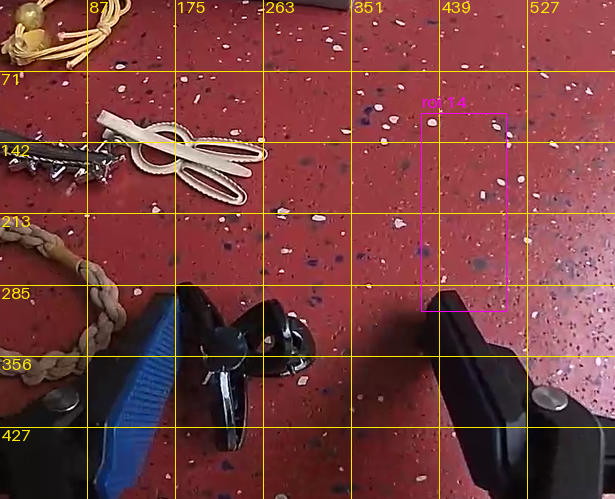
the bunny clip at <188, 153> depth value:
5.8 inches
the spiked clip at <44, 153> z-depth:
5.6 inches
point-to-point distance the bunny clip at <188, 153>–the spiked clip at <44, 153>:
1.9 inches
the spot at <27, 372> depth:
4.5 inches
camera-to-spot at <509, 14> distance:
7.0 inches
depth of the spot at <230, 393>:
4.2 inches
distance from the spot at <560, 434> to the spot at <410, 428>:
2.1 inches
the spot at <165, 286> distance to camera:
5.2 inches
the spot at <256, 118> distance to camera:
6.1 inches
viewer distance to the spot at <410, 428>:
4.6 inches
